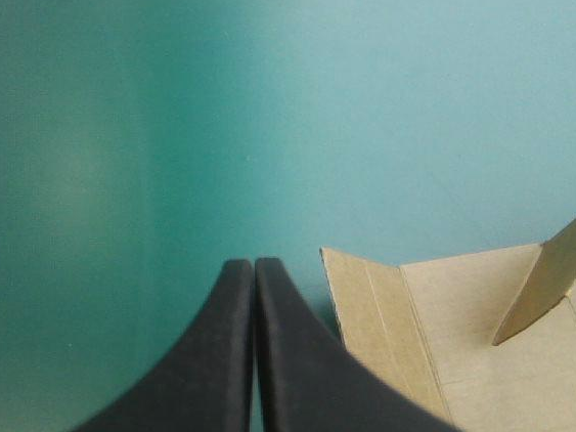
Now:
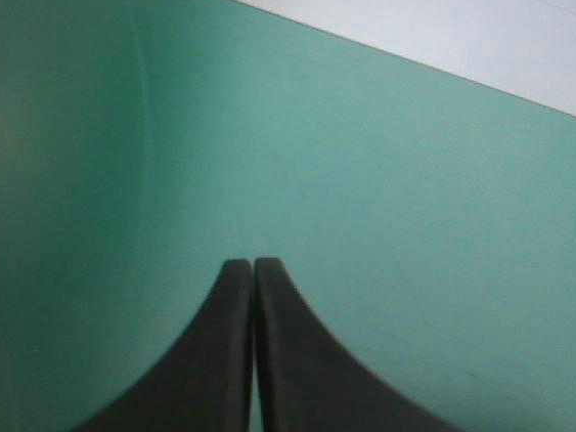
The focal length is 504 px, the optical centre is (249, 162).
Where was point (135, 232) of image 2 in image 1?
[139, 213]
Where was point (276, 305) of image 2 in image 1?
on the gripper
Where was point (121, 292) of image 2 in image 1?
[135, 273]
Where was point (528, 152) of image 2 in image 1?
[567, 12]
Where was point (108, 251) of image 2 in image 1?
[116, 237]
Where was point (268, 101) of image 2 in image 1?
[253, 46]
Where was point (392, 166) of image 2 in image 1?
[404, 73]
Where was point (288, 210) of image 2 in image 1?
[294, 150]
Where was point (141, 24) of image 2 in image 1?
[109, 8]
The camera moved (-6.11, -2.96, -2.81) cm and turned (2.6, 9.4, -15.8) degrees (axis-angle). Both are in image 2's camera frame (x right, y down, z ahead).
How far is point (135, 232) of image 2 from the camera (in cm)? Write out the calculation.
Match in image 1: (139, 213)
Lens distortion: small
Corrected for the turn = (139, 213) rotated by (-2.6, -9.4, 15.8) degrees = (35, 194)
Disparity in x = 35 − 135 = -100 px
Pixels from centre = 35 − 249 = -214 px
Depth = (focal length × move right − pixels from centre × move ahead) ÷ disparity = (504 × (-6.11) − (-214) × (-2.81)) ÷ (-100) = (-3079.44 − 601.34) ÷ (-100) = -3680.78 ÷ (-100) = 36.8 cm
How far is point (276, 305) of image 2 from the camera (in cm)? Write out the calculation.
Match in image 1: it moves with the camera, so can't triangulate
Depth by eye ≈ 9.3 cm
